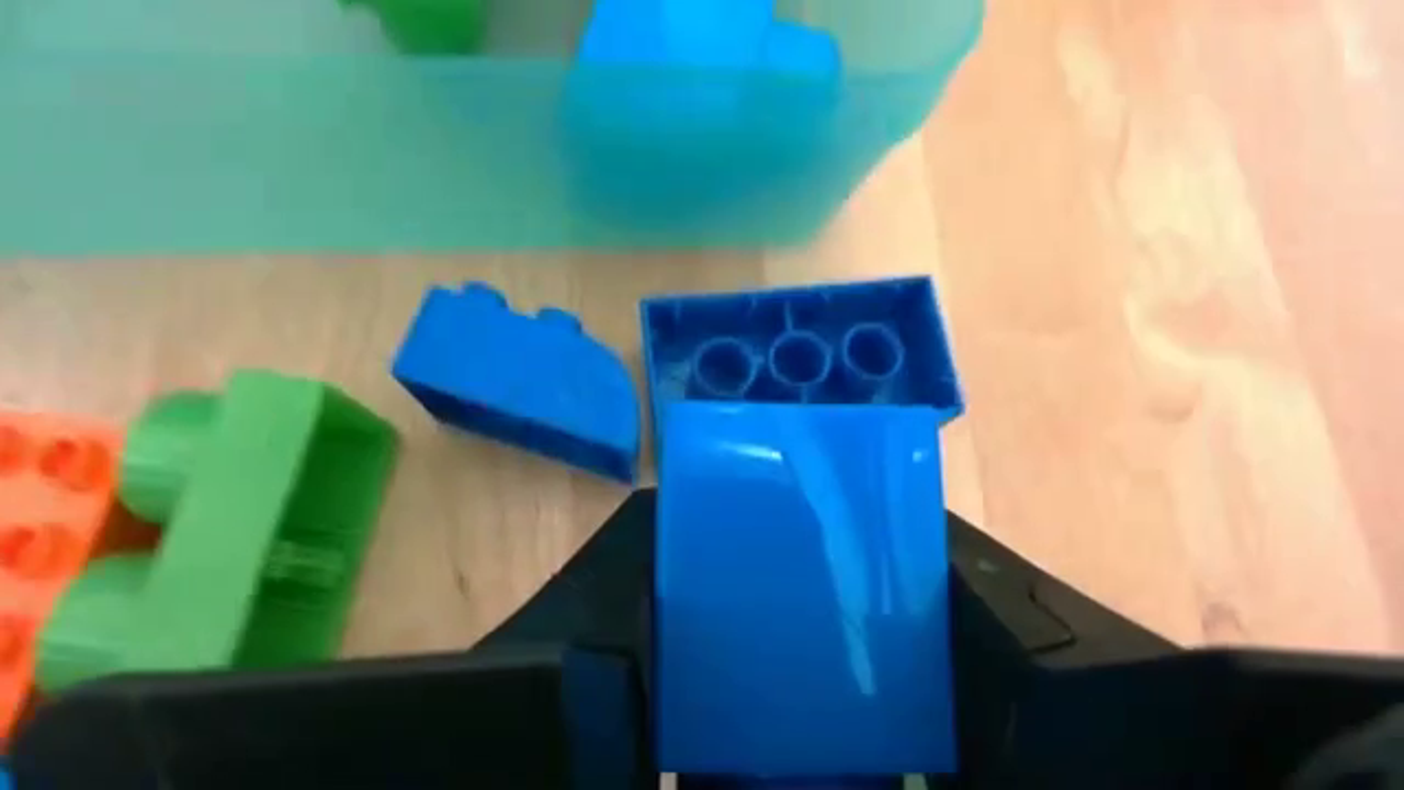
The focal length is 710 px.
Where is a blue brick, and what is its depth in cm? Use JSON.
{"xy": [801, 558], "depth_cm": 7.7}
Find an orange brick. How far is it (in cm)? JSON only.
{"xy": [40, 523], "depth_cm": 12.5}
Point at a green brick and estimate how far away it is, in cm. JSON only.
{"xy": [222, 551], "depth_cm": 11.7}
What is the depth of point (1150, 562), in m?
0.16
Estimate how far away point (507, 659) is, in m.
0.04
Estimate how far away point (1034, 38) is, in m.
0.21
